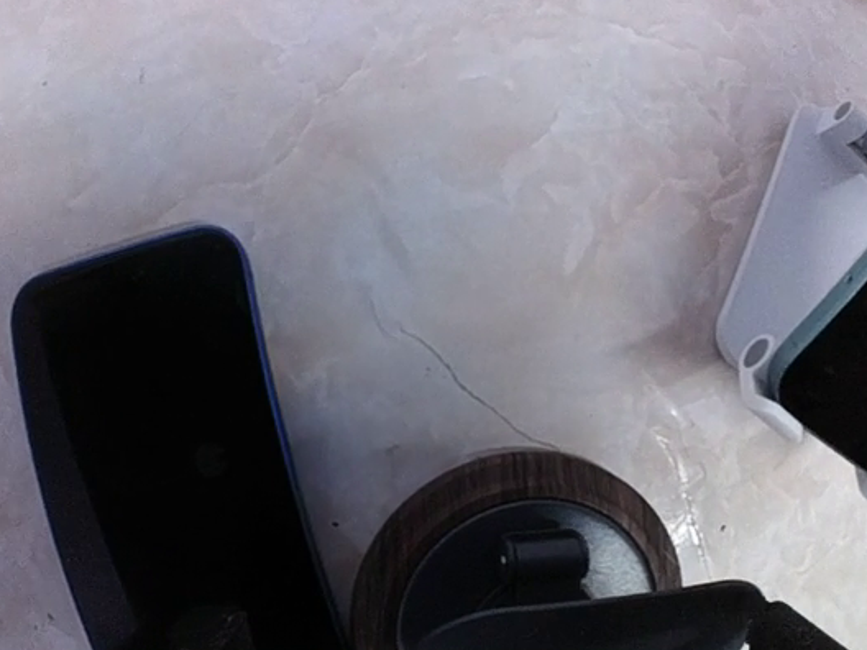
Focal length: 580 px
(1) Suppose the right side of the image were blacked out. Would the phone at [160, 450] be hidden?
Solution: No
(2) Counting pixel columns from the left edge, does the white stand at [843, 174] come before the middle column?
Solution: No
